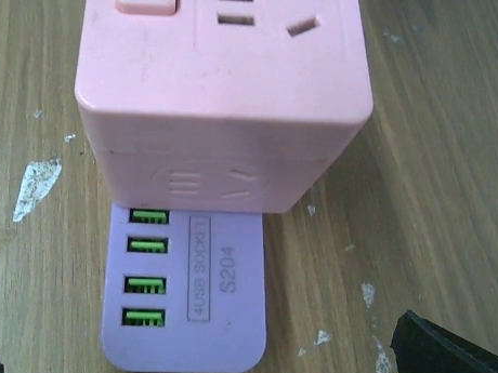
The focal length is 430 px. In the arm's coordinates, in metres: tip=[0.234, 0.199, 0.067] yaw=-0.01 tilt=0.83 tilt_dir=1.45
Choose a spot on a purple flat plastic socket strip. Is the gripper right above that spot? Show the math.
Purple flat plastic socket strip: pixel (187, 296)
Spot straight below the gripper: (185, 349)
Offset right in the picture ≈ 0.001 m
Offset up in the picture ≈ 0.015 m
Picture right, in the arm's axes = (cos(yaw), sin(yaw)) = (cos(-0.01), sin(-0.01)) = (1.000, -0.010)
Picture up, in the arm's axes = (-sin(yaw), cos(yaw)) = (0.010, 1.000)
Move = offset right · picture right + offset up · picture up = 0.001 · (1.000, -0.010) + 0.015 · (0.010, 1.000) = (0.001, 0.015) m
Target = tip + move = (0.234, 0.199) + (0.001, 0.015) = (0.235, 0.214) m
Length of the move = √(0.001² + 0.015²) = 0.015 m
Lined up (within 0.02 m)? 0.015 < 0.02, so yes
